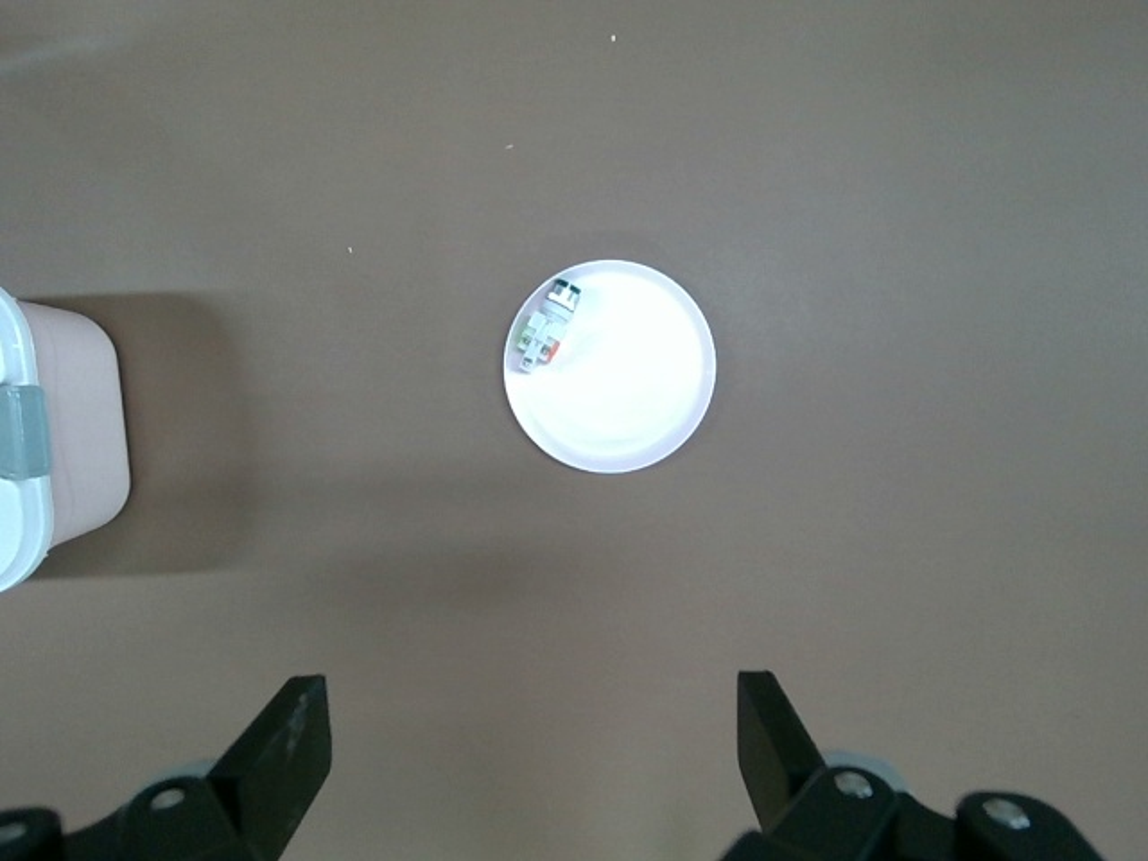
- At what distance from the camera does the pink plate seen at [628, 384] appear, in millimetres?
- roughly 619 millimetres
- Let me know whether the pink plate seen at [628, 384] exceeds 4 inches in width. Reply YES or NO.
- YES
